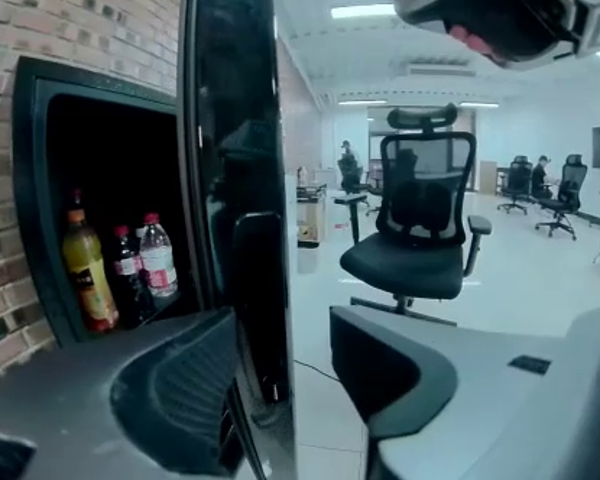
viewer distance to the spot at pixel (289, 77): 8 feet
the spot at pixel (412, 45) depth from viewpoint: 8 feet
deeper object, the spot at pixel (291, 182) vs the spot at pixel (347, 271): The spot at pixel (291, 182)
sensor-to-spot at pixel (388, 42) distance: 8 feet
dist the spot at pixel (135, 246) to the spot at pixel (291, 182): 4 feet
